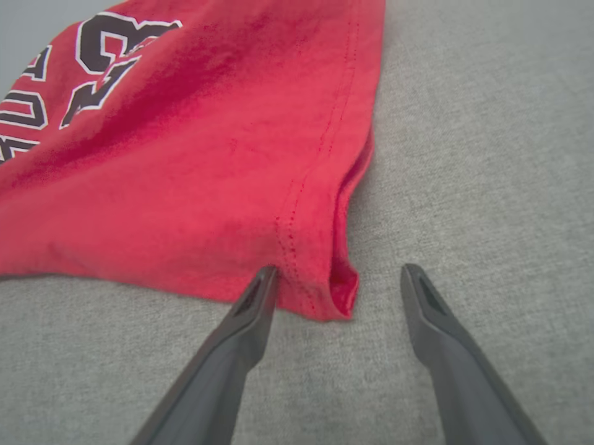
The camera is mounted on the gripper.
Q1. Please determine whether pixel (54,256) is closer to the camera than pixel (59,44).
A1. yes

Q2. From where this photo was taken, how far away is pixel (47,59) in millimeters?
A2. 201 millimetres

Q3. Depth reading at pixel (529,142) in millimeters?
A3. 98 millimetres

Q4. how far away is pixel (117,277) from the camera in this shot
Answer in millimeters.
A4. 129 millimetres

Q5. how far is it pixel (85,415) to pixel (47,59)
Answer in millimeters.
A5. 206 millimetres

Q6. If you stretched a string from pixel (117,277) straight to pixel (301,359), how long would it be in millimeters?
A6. 81 millimetres

